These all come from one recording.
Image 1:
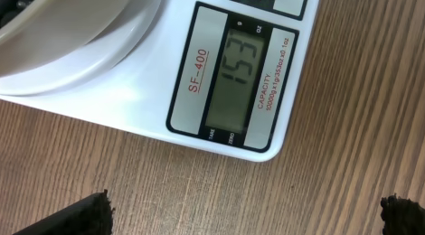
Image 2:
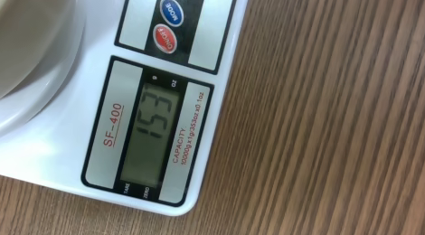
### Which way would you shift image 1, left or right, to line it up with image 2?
left

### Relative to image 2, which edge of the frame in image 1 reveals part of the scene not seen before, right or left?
left

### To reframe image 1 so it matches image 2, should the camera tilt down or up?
up

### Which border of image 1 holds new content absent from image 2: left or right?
left

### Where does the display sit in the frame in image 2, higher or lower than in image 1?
lower

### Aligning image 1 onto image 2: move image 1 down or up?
down

